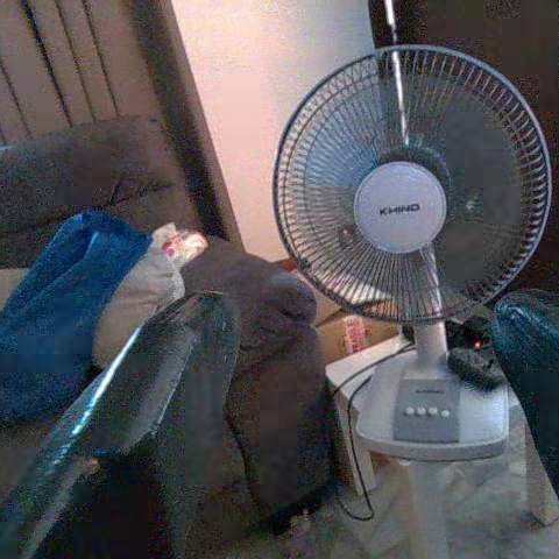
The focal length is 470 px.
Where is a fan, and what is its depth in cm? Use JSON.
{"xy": [412, 175], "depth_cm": 51.9}
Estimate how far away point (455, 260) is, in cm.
61.7
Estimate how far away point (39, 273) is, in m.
0.859
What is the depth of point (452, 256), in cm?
61.6
